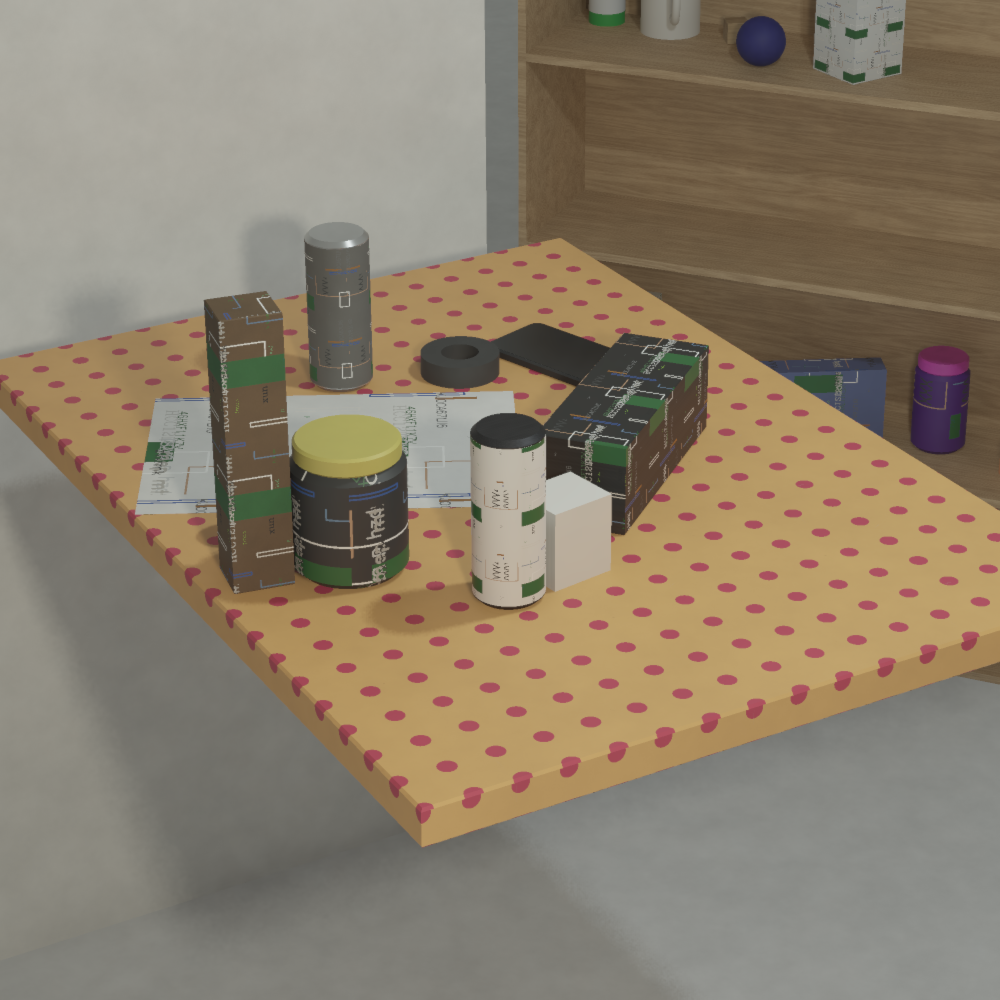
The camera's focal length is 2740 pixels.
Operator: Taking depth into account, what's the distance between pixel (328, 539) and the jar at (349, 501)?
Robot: 4 cm.
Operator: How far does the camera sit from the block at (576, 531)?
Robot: 197 cm.
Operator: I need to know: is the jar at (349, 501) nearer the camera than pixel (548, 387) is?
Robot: Yes.
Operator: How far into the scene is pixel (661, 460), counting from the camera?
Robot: 211 cm.
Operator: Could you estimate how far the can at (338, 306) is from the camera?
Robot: 224 cm.
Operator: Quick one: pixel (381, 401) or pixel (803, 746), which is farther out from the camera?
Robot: Pixel (803, 746).
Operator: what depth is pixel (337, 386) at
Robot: 228 cm.
